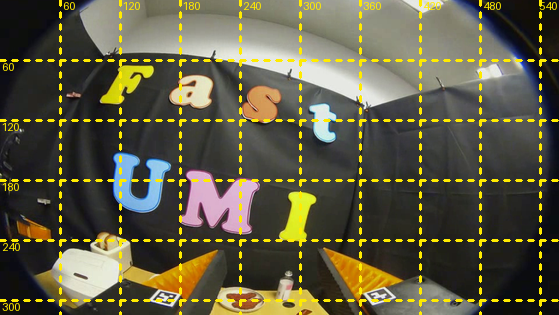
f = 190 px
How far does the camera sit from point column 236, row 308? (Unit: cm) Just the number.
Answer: 48.3
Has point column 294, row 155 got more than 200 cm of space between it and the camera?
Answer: no
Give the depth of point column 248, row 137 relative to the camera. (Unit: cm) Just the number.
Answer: 96.7
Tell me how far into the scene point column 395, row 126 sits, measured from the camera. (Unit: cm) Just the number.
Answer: 97.1
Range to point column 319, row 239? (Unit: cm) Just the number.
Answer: 95.2
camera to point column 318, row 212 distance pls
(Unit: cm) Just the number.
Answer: 98.0
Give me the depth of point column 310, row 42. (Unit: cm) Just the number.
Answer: 158.2
